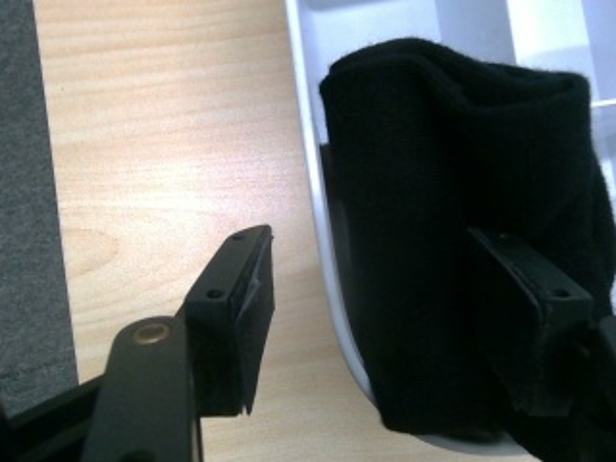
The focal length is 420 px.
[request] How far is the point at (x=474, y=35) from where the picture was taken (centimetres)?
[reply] Looks like 13.9 centimetres.
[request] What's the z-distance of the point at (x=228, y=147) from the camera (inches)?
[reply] The depth is 6.8 inches.
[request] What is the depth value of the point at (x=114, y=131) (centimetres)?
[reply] 17.6 centimetres from the camera.
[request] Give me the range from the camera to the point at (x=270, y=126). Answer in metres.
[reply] I'd estimate 0.173 metres.
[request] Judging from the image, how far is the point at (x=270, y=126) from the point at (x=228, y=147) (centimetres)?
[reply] About 1.9 centimetres, straight-line.
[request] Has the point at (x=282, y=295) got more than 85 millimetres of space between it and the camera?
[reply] Yes.
